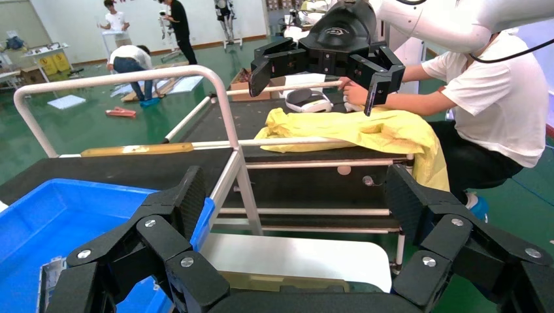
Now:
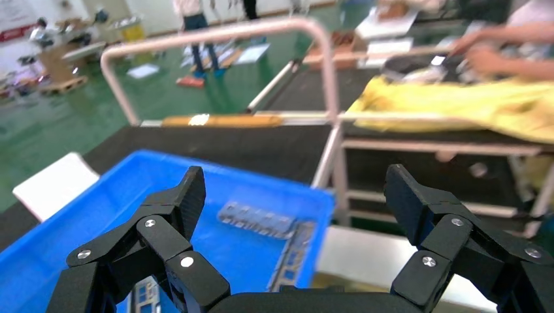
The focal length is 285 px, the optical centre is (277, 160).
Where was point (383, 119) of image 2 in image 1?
[281, 142]
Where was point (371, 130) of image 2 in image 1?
[275, 152]
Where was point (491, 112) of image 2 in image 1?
[356, 134]
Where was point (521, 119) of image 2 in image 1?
[376, 138]
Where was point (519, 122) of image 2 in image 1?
[376, 140]
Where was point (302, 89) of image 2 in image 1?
[220, 119]
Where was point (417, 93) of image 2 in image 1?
[308, 121]
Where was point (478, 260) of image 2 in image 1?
on the gripper
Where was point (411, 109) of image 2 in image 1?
[303, 133]
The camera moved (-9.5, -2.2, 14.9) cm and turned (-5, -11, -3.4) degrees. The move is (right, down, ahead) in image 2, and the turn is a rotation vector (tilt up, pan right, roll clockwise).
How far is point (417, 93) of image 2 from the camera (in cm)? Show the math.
Match in image 1: (308, 121)
Lens distortion: small
Without the rotation = (308, 121) rotated by (5, 11, 3.4) degrees = (369, 97)
Shift in x = 369 - 417 = -48 px
Pixels from centre = 369 - 277 = 92 px
Depth = (focal length · move right - pixels from centre · move ahead) / shift = (285 · (-9.5) - 92 · 14.9) / (-48) = (-2707.5 - 1370.8) / (-48) = -4078.3 / (-48) = 85.0 cm
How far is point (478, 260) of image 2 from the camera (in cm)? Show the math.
Match in image 1: it moves with the camera, so can't triangulate
Depth by eye ≈ 9.7 cm
